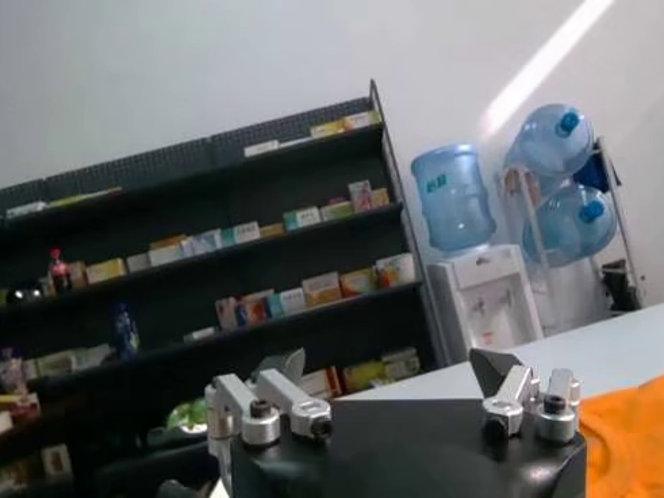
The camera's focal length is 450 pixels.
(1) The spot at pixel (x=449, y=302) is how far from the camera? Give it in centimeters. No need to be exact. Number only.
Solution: 165
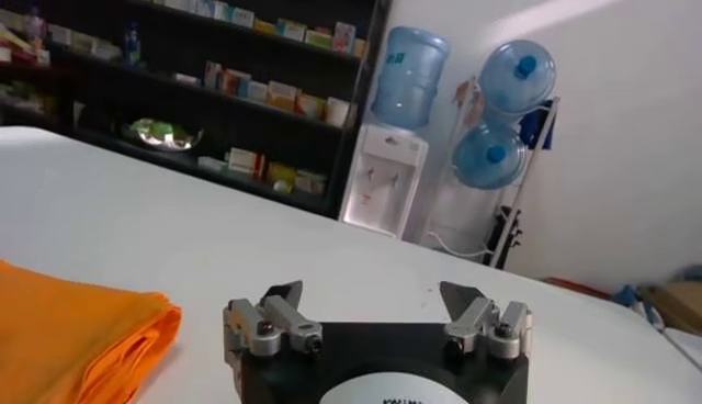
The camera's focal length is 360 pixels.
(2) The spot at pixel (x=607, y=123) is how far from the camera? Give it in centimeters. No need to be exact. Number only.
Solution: 170
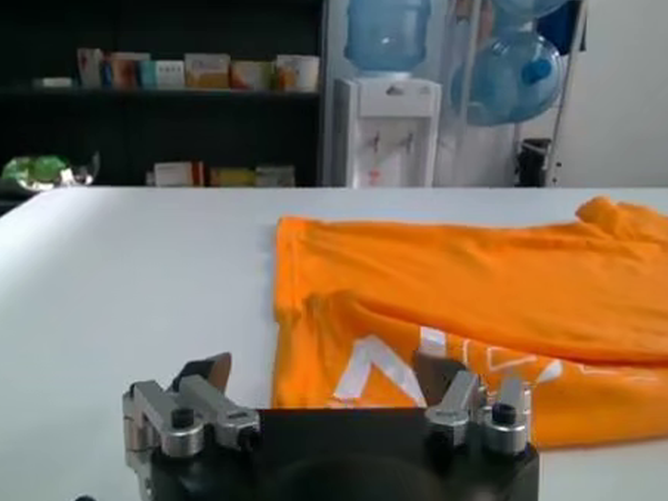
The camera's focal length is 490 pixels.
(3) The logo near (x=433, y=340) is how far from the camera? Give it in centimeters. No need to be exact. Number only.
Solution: 30
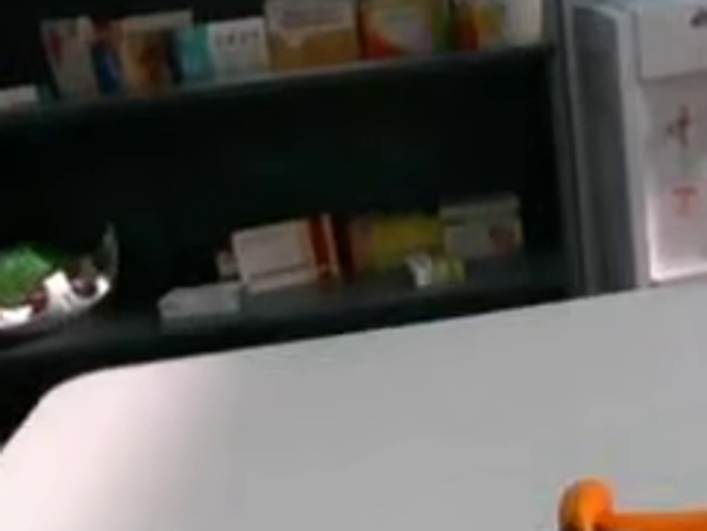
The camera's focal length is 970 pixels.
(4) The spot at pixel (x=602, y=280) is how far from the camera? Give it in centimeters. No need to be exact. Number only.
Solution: 170
